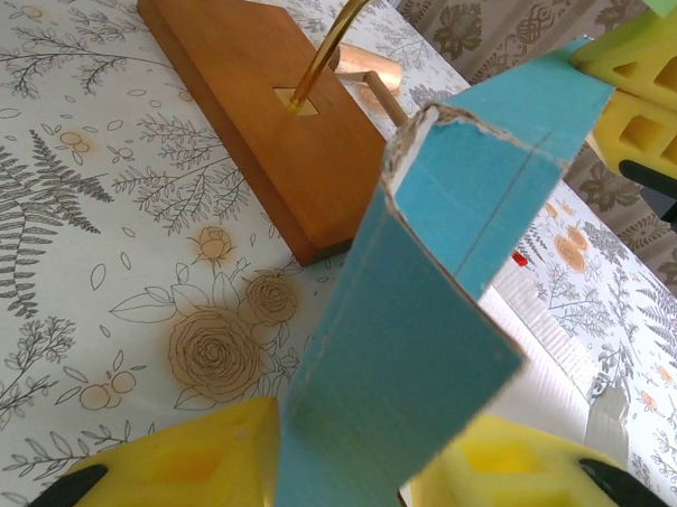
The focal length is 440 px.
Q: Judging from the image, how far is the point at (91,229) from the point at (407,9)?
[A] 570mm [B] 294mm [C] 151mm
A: A
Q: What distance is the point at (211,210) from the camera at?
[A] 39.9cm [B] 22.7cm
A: B
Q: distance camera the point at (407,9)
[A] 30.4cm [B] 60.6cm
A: B
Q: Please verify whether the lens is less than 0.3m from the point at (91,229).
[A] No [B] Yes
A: B
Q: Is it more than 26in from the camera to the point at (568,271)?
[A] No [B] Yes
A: A
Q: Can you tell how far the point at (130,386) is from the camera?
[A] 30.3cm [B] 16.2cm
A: B
